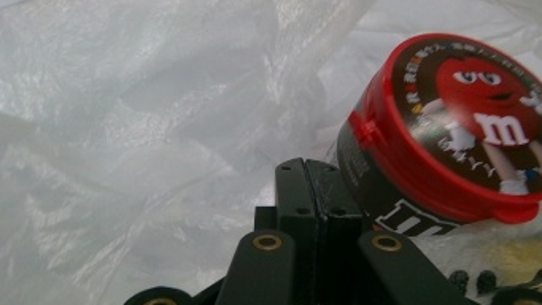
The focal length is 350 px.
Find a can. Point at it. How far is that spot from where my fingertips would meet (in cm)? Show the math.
Where the fingertips would meet: pixel (301, 204), depth: about 11.2 cm
Can: pixel (456, 153), depth: about 9.3 cm
Ahead = object depth - fingertip depth = 9.3 - 11.2 = -1.9 cm
Right of the fingertips: about 4.0 cm
Down from the fingertips: about -1.5 cm
Distance = sqrt(ahead^2 + right^2 + down^2) = sqrt((-1.9)^2 + 4.0^2 + (-1.5)^2) = 4.7 cm
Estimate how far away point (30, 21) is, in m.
0.192
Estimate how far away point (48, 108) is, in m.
0.173
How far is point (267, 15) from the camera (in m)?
0.224
